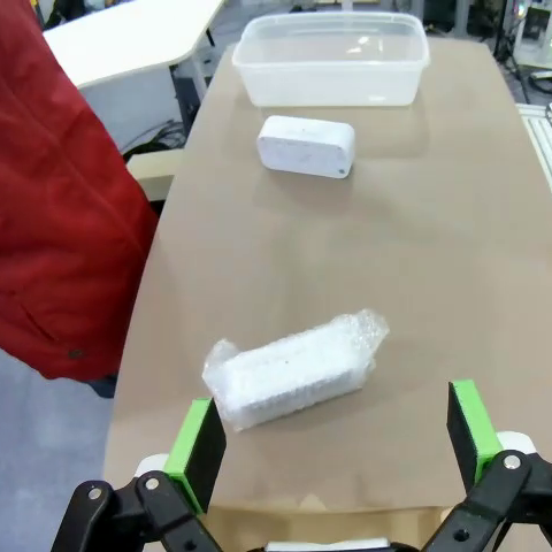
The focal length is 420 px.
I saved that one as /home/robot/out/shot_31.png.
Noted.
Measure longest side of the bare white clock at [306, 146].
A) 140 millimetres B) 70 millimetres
A)
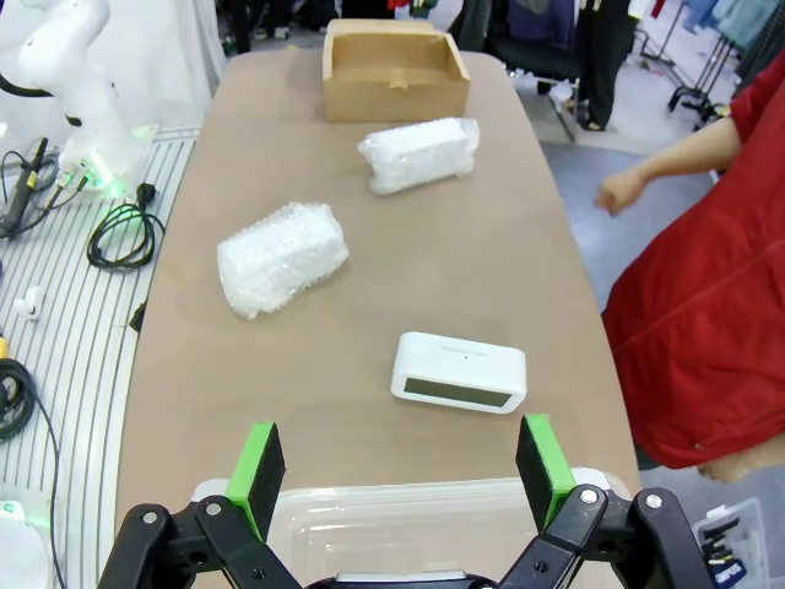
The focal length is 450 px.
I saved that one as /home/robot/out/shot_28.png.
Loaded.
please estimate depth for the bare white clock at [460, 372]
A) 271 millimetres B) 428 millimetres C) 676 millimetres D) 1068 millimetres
B)
